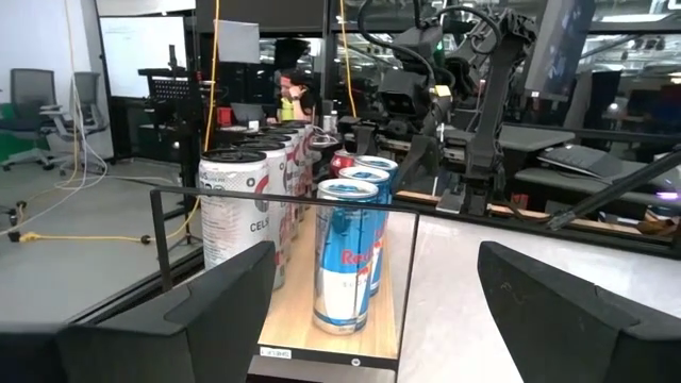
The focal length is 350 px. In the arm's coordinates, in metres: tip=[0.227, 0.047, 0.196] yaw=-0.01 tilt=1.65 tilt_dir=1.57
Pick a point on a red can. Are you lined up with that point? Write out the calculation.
Red can: pixel (344, 159)
Going straight down, the gripper lands: below the picture
Offset right in the picture: about -0.009 m
Offset up in the picture: about 0.393 m
Picture right, in the arm's axes = (cos(yaw), sin(yaw)) = (cos(-0.01), sin(-0.01)) = (1.000, -0.010)
Picture up, in the arm's axes = (-sin(yaw), cos(yaw)) = (0.010, 1.000)
Move = offset right * picture right + offset up * picture up = -0.009 * (1.000, -0.010) + 0.393 * (0.010, 1.000) = (-0.005, 0.393) m
Goal = tip + move = (0.227, 0.047) + (-0.005, 0.393) = (0.222, 0.440) m
Length of the move = sqrt((-0.005)^2 + 0.393^2) = 0.393 m
Lined up (within 0.02 m)? 0.393 >= 0.02, so no
